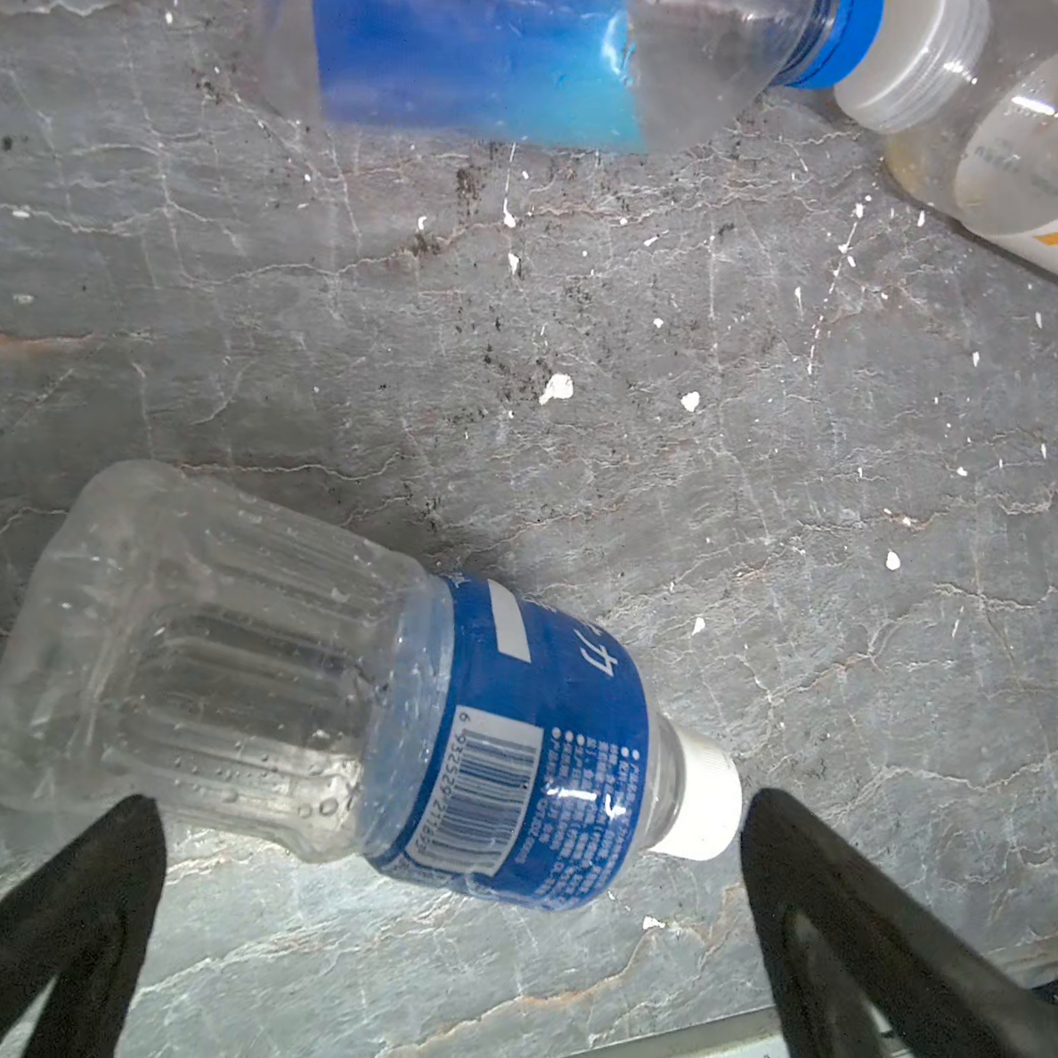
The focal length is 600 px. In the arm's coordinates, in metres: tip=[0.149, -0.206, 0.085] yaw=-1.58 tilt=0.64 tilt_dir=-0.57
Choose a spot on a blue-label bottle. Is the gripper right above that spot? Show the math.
Blue-label bottle: pixel (361, 693)
Spot straight below the gripper: (426, 804)
Offset right in the image ≈ -0.011 m
Offset up in the image ≈ 0.019 m
Image right, in the arm's axes = (cos(yaw), sin(yaw)) = (cos(-1.58), sin(-1.58)) = (-0.009, -1.000)
Image up, in the arm's axes = (-sin(yaw), cos(yaw)) = (1.000, -0.009)
Move = offset right * image right + offset up * image up = -0.011 * (-0.009, -1.000) + 0.019 * (1.000, -0.009) = (0.019, 0.011) m
Target = tip + move = (0.149, -0.206) + (0.019, 0.011) = (0.168, -0.195) m
Distance to move = sqrt(0.019^2 + 0.011^2) = 0.022 m
Lined up (within 0.02 m)? 0.022 >= 0.02, so no
